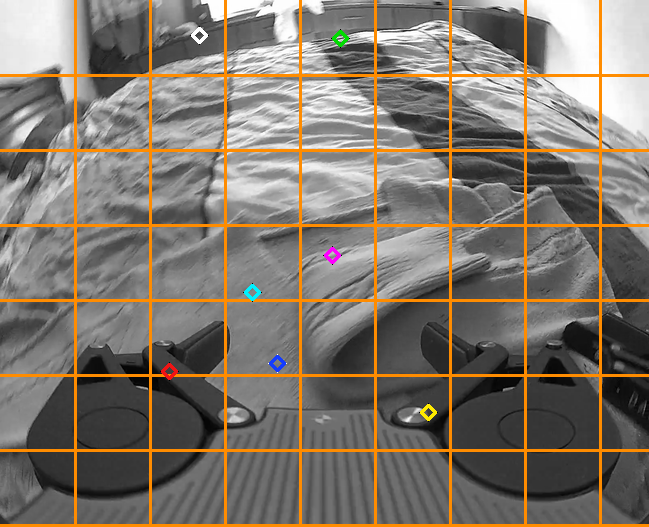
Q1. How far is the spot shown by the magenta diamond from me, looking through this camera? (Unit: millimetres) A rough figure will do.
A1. 233 millimetres

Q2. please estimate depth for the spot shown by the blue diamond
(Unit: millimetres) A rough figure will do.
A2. 187 millimetres

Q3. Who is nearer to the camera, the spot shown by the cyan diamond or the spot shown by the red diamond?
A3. the spot shown by the red diamond

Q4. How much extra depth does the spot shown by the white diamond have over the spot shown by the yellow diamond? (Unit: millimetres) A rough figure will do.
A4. 1506 millimetres

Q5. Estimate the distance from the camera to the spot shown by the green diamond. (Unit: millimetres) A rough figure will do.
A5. 913 millimetres

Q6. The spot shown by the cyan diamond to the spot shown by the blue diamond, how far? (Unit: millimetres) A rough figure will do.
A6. 67 millimetres

